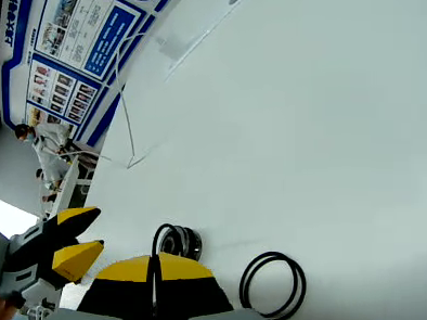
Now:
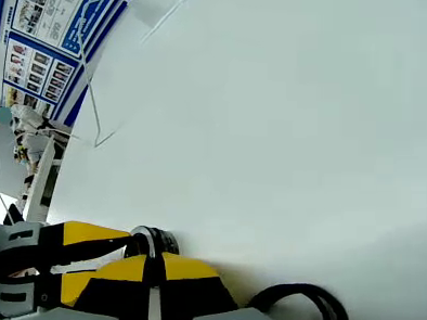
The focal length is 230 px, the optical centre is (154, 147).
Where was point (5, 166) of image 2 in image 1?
[27, 184]
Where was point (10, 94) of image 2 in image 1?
[33, 114]
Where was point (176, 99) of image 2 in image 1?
[200, 130]
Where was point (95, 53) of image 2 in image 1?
[118, 76]
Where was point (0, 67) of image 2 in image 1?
[23, 87]
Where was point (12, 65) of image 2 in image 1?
[35, 86]
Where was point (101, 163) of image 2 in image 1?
[135, 182]
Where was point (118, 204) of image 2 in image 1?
[153, 214]
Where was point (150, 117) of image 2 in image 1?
[179, 144]
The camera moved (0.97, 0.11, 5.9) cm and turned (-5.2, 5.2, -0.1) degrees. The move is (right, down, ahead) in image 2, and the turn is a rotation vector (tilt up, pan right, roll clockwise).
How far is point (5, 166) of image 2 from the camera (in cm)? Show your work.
In image 1: (27, 184)
Lens distortion: too large to triangulate
Depth by eye ≈ 357.7 cm
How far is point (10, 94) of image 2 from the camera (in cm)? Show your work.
In image 1: (33, 114)
Lens distortion: too large to triangulate
Depth by eye ≈ 326.7 cm
